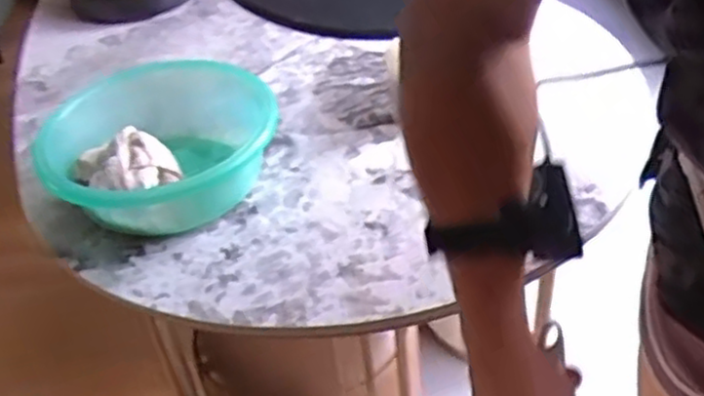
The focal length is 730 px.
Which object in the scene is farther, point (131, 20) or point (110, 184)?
point (131, 20)

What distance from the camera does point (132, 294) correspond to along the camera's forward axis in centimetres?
61.5

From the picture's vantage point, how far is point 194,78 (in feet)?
2.55

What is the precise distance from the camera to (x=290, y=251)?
2.091ft

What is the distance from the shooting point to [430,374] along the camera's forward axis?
1323 millimetres

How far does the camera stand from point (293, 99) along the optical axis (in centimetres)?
81.8

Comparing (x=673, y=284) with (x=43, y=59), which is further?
(x=43, y=59)

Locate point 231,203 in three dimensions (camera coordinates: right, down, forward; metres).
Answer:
(-0.112, 0.005, 0.677)

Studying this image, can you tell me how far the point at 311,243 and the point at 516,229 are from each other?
22.8cm

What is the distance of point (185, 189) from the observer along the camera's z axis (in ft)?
1.97

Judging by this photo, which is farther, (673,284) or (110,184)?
(110,184)

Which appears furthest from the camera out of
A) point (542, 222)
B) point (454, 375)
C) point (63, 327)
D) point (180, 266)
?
point (63, 327)

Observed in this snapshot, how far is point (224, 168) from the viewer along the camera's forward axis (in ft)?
2.01

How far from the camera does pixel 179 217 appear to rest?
0.65m

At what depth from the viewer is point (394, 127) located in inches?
30.08

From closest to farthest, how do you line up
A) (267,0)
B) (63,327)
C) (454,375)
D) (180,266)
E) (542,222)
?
(542,222) < (180,266) < (267,0) < (454,375) < (63,327)

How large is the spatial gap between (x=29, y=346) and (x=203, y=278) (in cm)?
100.5

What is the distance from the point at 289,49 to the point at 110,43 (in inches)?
9.37

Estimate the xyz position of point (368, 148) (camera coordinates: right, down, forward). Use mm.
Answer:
(16, -50, 742)

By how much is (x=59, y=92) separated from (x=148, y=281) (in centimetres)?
35.1

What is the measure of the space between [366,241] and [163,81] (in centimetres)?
28.5

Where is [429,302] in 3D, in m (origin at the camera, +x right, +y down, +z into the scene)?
(0.062, 0.084, 0.582)

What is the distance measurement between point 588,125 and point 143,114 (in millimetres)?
462
